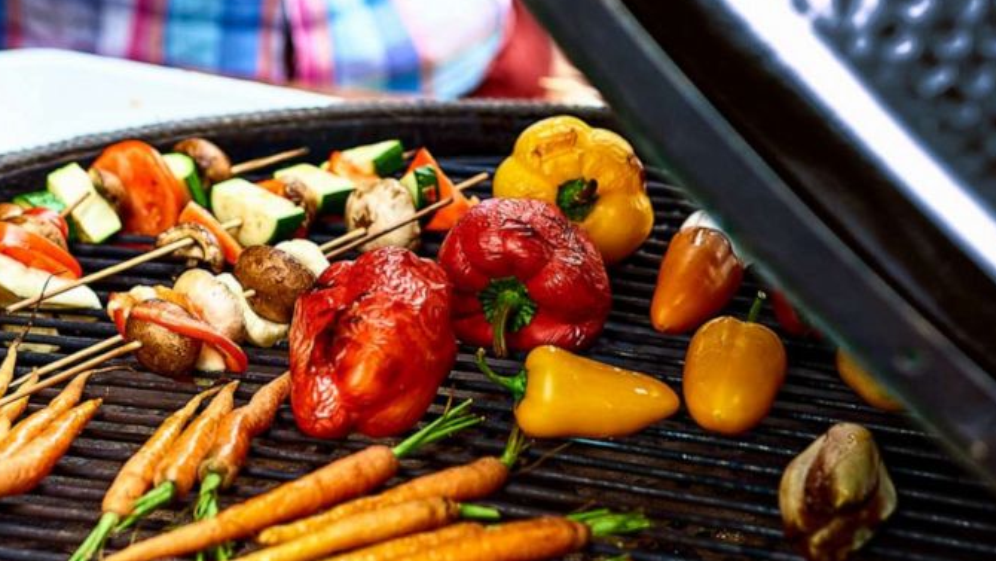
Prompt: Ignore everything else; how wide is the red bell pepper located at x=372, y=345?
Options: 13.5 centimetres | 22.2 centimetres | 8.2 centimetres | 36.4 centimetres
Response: 8.2 centimetres

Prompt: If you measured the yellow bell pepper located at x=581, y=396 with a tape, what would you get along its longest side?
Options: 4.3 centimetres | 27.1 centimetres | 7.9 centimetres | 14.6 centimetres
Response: 7.9 centimetres

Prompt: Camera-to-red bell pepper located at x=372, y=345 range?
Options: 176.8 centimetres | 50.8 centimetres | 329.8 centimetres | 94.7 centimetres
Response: 94.7 centimetres

